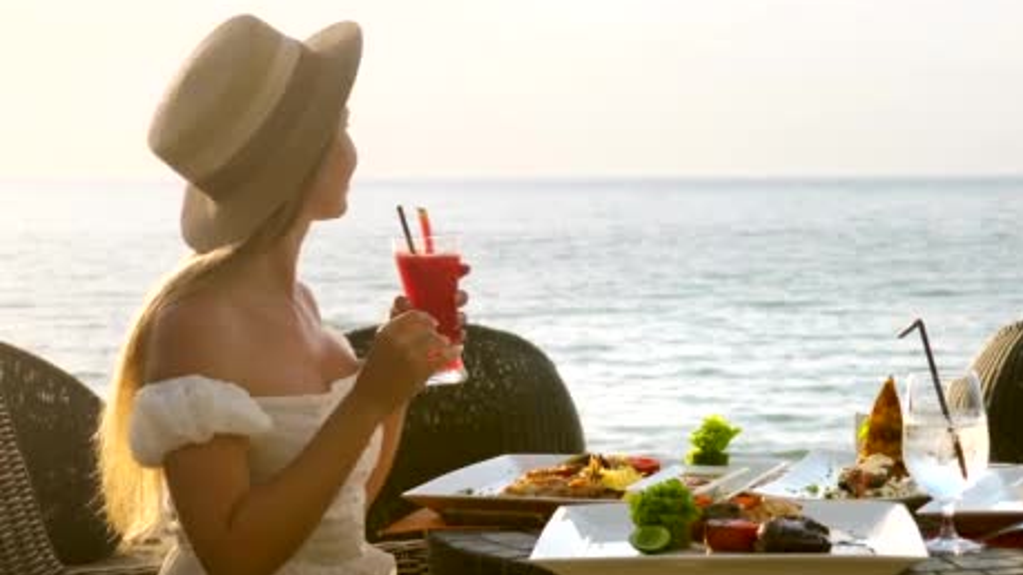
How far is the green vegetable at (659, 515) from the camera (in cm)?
242.8
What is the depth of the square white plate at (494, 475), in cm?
272.3
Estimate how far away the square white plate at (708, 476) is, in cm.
288.7
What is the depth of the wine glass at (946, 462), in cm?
249.8
